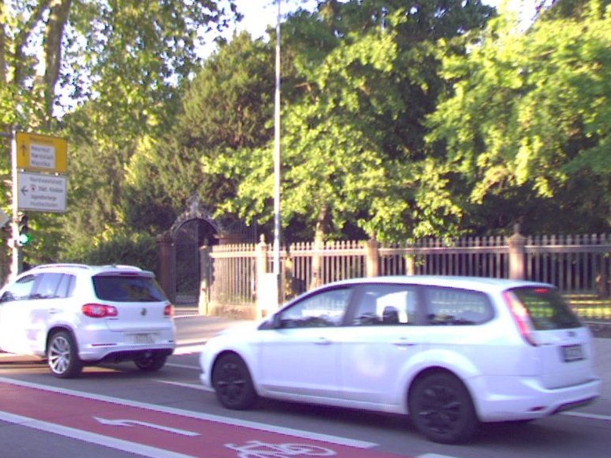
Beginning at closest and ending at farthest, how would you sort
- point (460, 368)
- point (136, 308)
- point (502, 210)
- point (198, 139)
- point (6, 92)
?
point (460, 368), point (136, 308), point (6, 92), point (502, 210), point (198, 139)

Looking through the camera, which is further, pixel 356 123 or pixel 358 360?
pixel 356 123

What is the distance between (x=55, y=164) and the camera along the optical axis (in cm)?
2263

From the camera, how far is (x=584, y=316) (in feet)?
25.2

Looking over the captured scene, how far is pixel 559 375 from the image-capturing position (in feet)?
22.2

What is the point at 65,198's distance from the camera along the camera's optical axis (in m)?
22.8

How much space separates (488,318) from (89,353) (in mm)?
5882

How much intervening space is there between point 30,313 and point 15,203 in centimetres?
1444

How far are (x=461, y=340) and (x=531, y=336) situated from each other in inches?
23.5

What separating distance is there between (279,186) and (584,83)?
8604 mm

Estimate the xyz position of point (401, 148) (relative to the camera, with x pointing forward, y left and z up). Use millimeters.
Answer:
(33929, -4056, 3351)

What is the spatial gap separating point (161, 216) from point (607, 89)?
3226 centimetres

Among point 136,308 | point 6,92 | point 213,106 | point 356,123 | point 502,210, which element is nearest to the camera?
point 136,308

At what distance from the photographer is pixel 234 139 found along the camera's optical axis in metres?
45.9

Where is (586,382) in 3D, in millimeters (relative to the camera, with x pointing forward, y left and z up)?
(7250, -2552, -1364)

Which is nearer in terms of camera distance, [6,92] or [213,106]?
[6,92]

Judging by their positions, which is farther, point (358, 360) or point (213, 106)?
point (213, 106)

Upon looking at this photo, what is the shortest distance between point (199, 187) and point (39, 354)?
31.4 m

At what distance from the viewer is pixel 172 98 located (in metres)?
28.7

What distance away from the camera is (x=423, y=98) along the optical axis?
32.1m

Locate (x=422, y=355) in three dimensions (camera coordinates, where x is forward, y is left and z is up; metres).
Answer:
(7.14, -1.05, -1.12)

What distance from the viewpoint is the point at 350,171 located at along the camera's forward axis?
21.7 metres

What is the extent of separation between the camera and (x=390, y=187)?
2154 cm
